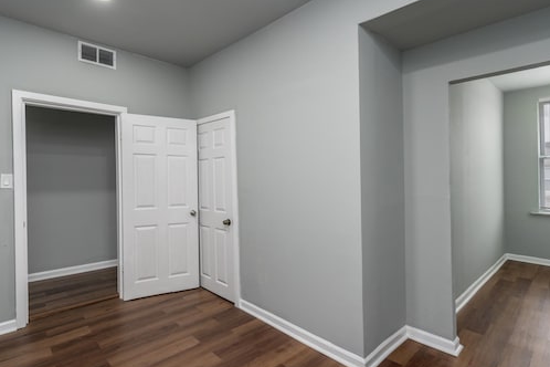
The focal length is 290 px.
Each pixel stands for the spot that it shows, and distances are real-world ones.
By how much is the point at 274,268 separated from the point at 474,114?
2966 mm

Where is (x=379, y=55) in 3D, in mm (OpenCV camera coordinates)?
(828, -1029, 2344)

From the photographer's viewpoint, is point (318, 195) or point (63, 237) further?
point (63, 237)

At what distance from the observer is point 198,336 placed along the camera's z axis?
8.47 ft

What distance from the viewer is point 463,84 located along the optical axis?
3.22 m

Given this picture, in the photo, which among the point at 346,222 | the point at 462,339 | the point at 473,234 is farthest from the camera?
the point at 473,234

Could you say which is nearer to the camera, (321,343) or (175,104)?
(321,343)

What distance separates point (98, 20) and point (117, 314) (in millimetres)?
2919

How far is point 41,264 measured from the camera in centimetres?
396

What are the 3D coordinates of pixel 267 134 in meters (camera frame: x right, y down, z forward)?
(-0.08, -0.49, 2.83)

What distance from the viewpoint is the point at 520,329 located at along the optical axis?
2841 millimetres

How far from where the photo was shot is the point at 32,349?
230 centimetres

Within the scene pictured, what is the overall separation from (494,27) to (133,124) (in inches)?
136

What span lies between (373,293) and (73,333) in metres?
2.66

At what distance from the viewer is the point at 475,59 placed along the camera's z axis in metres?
2.28

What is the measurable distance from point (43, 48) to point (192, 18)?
1.55 meters

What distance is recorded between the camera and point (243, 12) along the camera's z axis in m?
2.55

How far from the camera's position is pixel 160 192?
3.44 meters

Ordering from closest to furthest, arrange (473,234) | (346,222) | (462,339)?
(346,222), (462,339), (473,234)

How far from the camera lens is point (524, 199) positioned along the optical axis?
16.1 feet

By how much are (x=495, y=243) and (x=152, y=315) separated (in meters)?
4.74

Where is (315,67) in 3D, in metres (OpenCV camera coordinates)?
(0.33, -0.96, 2.40)
